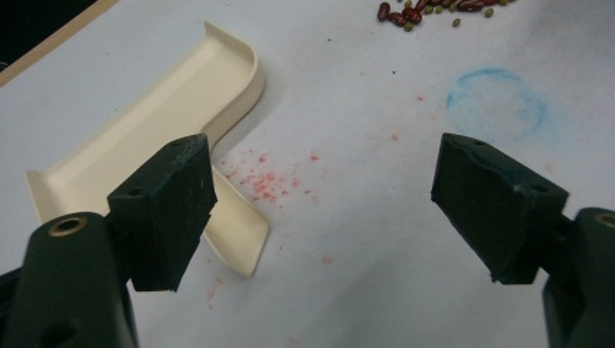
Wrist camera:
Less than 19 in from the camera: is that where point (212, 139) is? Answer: Yes.
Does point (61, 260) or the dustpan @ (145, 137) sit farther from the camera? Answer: dustpan @ (145, 137)
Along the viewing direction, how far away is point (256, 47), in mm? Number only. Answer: 242
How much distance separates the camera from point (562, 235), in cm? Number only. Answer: 6.9
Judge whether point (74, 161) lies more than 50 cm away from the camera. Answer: No.
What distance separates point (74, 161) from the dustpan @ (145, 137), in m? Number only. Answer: 0.061
